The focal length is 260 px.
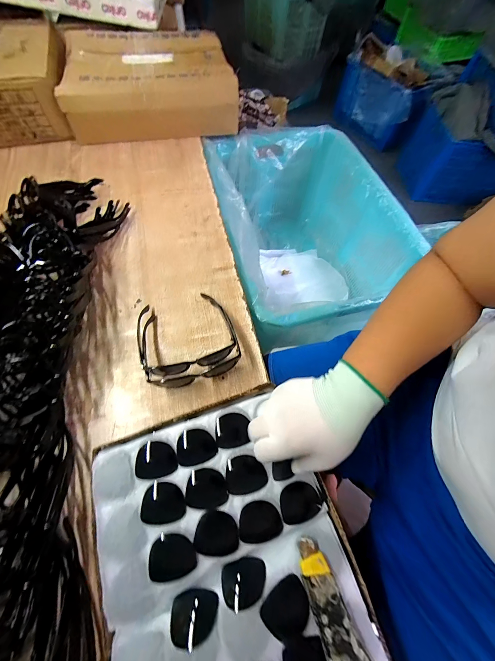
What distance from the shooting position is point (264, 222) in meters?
1.091

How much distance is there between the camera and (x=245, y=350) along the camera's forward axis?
0.466 m

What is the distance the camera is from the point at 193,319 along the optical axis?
1.608 ft

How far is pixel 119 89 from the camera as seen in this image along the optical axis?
2.111ft

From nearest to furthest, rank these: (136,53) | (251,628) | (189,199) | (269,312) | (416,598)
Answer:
(251,628), (416,598), (269,312), (189,199), (136,53)

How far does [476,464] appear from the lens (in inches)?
9.84

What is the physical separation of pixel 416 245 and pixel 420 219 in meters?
1.930

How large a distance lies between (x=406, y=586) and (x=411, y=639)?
5.0 centimetres

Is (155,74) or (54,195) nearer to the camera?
(54,195)

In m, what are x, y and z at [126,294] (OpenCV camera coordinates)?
(-0.238, -0.070, 0.511)

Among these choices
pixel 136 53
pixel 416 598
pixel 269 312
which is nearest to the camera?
pixel 416 598

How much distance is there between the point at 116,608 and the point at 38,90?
3.225 feet

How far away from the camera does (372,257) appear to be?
0.827 meters

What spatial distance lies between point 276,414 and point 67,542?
1.054ft

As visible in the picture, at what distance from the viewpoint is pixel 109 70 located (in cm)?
68.9

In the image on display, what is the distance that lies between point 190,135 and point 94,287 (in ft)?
1.858

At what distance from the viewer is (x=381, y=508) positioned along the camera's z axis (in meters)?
0.386

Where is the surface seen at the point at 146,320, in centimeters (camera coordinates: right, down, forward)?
(-18.7, -1.9, 48.2)

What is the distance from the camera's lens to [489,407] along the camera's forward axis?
23.0 cm

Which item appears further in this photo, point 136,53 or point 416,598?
point 136,53

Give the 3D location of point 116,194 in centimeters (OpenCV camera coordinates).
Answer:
(-32.5, -33.7, 64.5)

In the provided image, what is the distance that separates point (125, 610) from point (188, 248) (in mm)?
566
